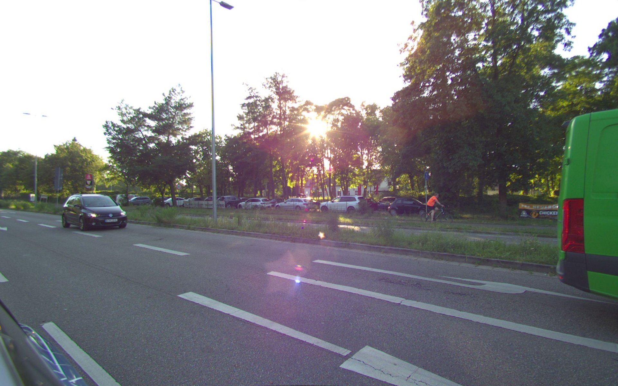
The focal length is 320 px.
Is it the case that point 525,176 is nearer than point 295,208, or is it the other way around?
point 525,176

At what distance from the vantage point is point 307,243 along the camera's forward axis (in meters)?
9.65

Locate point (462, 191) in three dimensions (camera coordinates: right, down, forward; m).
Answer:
(11.28, -0.03, 22.94)

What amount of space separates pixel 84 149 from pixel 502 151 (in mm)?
77235

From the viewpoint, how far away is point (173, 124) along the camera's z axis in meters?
37.9

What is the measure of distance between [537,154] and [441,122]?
250 inches

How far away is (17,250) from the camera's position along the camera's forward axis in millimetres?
9126

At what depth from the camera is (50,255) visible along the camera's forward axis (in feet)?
27.4

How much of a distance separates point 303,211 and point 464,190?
14.6 meters

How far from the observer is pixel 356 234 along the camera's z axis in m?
9.86

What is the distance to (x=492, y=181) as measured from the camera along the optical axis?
21862 mm

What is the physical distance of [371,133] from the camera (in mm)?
46373

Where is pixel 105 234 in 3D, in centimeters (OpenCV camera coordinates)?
(-809, 167, 1304)

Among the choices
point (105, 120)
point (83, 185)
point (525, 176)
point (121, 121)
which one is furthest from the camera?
point (83, 185)

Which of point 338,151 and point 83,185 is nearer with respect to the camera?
point 338,151

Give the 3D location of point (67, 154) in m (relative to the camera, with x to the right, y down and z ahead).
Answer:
(-49.88, -7.65, 67.63)

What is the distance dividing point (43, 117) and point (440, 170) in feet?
135

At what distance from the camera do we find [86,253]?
8426mm

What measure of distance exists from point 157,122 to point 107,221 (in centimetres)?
2774

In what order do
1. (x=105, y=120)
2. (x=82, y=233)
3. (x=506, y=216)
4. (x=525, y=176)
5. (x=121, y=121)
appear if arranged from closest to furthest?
(x=82, y=233), (x=525, y=176), (x=506, y=216), (x=105, y=120), (x=121, y=121)

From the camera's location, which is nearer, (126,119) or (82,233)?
(82,233)

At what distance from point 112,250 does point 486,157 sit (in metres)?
22.4

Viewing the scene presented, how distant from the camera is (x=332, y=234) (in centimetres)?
973
